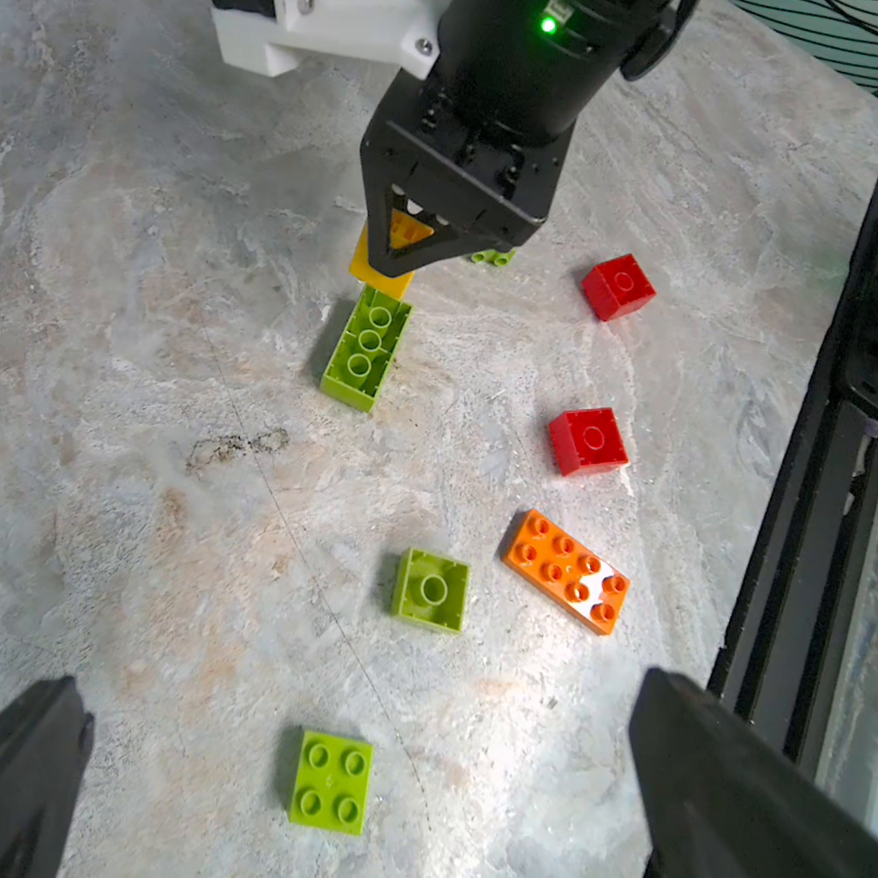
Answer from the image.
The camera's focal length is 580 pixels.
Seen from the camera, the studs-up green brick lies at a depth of 25.7 cm.
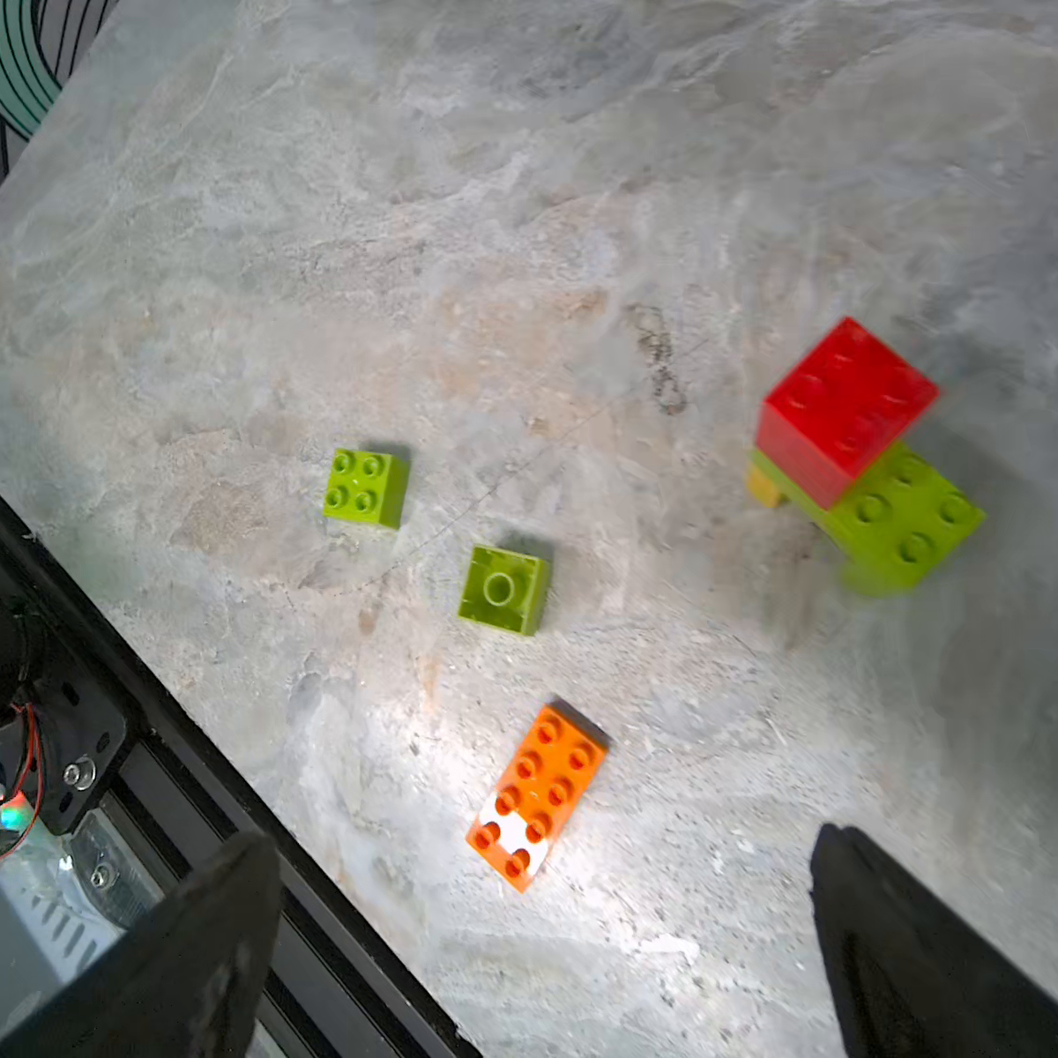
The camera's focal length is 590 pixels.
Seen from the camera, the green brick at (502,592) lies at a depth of 26.1 cm.
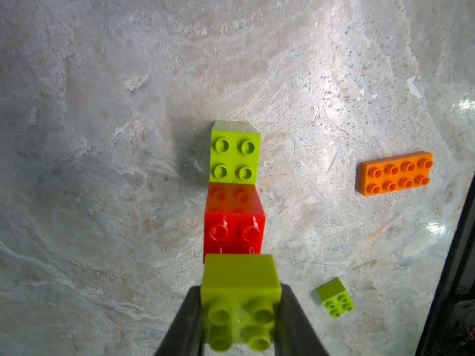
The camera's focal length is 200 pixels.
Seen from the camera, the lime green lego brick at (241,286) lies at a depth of 7.8 cm.
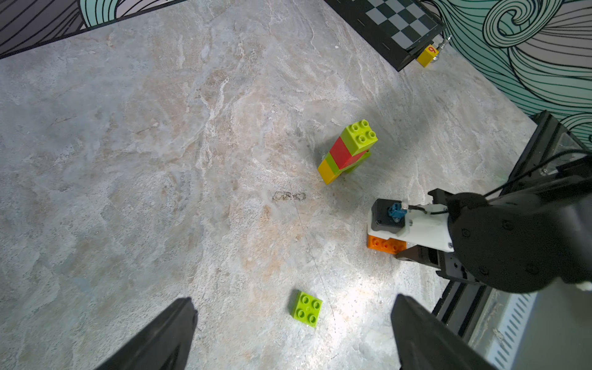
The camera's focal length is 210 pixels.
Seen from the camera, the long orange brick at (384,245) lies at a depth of 33.0 cm.
